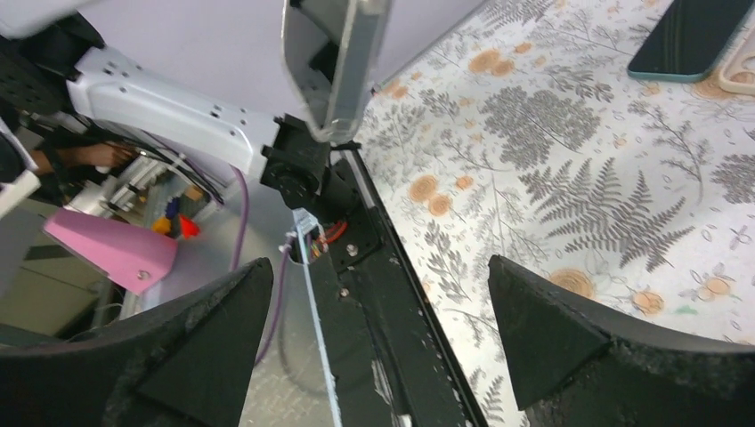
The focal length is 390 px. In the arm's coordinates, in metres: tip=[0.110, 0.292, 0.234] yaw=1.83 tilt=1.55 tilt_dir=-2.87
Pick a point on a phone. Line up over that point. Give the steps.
Phone: at (683, 48)
Going straight down, the gripper lands at: (541, 393)
Error right in the picture ≈ 0.214 m
Error up in the picture ≈ 0.284 m
Picture right, in the arm's axes = (cos(yaw), sin(yaw)) = (cos(1.83), sin(1.83)) = (-0.256, 0.967)
Picture up, in the arm's axes = (-sin(yaw), cos(yaw)) = (-0.967, -0.256)
Move = error right × picture right + error up × picture up = 0.214 × (-0.256, 0.967) + 0.284 × (-0.967, -0.256) = (-0.329, 0.134) m
New position = tip + move = (0.110, 0.292) + (-0.329, 0.134) = (-0.219, 0.426) m
Length of the move = √((-0.329)² + 0.134²) = 0.355 m
Lined up before the move (within 0.02 m)? 0.355 ≥ 0.02, so no
